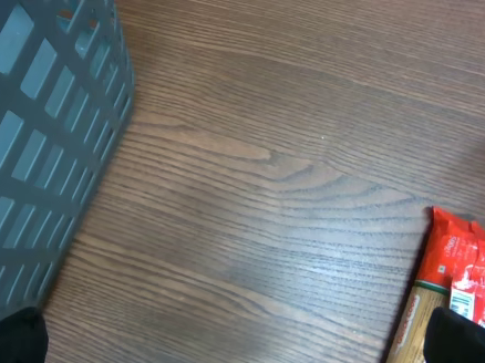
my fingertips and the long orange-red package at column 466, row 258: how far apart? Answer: about 10.0 in
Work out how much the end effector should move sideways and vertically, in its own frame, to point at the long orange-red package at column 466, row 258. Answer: right 7.1 in; down 3.5 in
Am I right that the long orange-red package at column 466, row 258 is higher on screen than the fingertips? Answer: yes
